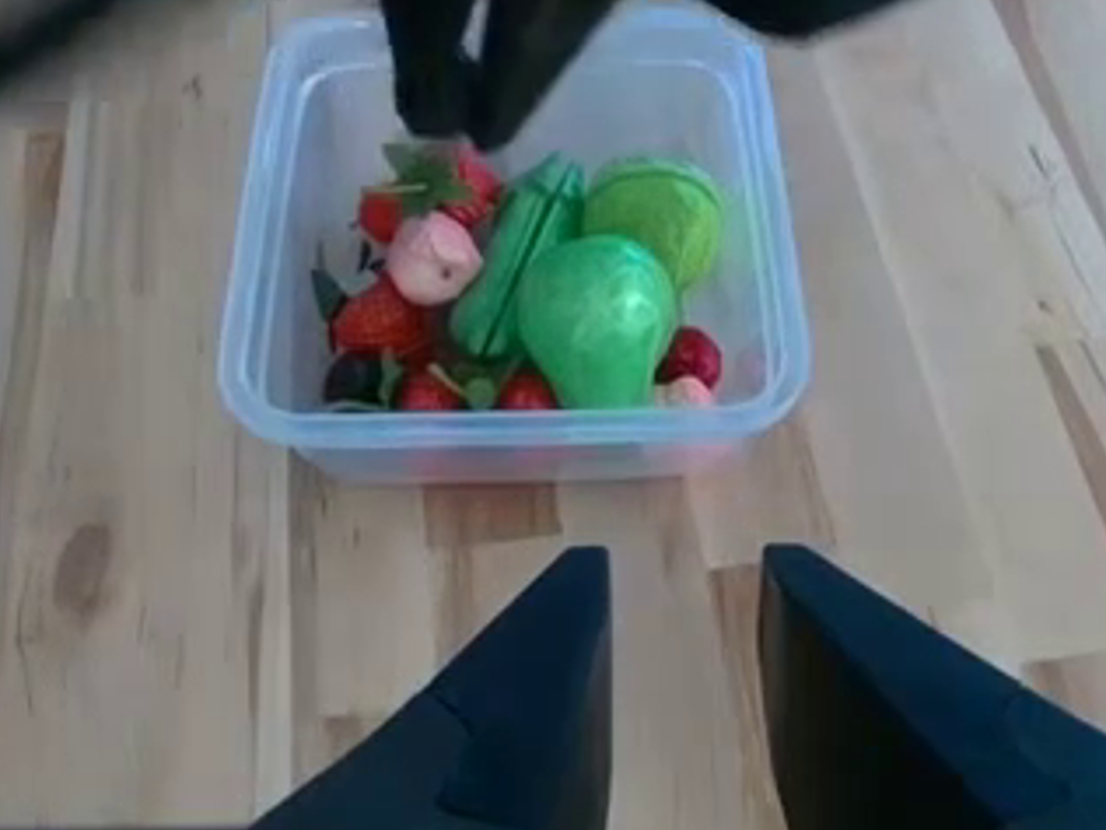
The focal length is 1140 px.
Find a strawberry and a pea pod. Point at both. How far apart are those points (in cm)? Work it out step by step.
Strawberry: pixel (379, 323), depth ≈ 37.8 cm
Pea pod: pixel (537, 222), depth ≈ 38.9 cm
Difference across the image ≈ 6.3 cm
Depth difference = 38.9 − 37.8 = 1.1 cm
Distance = √(difference across the image² + depth difference²) = √(6.3² + 1.1²) = 6.4 cm
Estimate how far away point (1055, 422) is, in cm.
39.4
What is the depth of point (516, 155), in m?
0.438
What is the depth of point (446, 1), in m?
0.238
